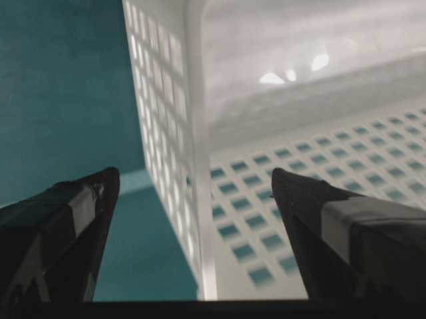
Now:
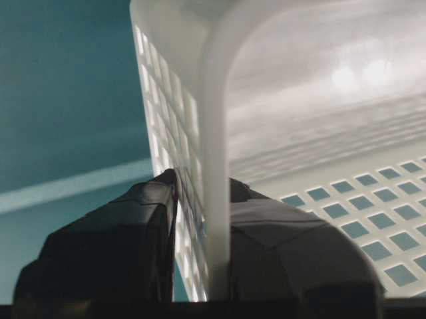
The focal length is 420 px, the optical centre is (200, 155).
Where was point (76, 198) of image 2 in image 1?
hidden
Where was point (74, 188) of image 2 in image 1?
hidden
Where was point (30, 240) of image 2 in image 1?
hidden
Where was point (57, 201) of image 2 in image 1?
hidden
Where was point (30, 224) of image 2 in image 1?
hidden
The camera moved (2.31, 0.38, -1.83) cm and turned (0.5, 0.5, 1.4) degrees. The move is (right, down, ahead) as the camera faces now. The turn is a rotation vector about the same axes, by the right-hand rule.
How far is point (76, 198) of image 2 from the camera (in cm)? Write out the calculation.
In image 1: hidden, so can't triangulate
Depth by eye: about 27.1 cm
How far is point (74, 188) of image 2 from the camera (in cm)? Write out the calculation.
In image 1: hidden, so can't triangulate
Depth by eye: about 26.7 cm
